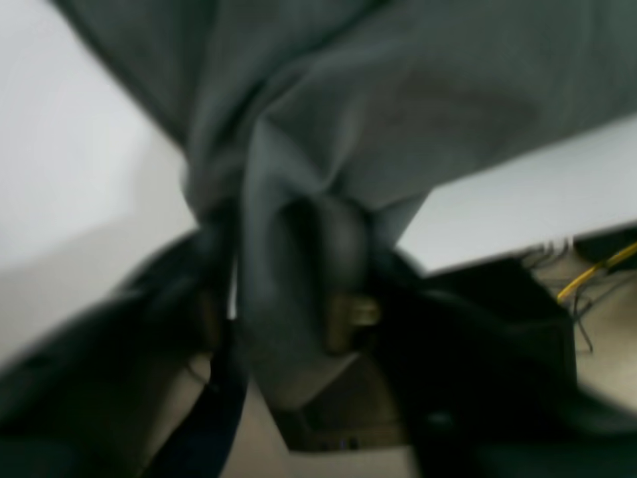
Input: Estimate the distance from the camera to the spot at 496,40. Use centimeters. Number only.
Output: 12.1
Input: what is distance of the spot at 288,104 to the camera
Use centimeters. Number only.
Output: 12.8
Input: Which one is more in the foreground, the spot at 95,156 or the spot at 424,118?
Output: spot at 424,118
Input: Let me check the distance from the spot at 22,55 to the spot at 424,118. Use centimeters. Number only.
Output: 18.3
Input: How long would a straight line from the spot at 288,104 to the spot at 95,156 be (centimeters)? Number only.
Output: 11.1
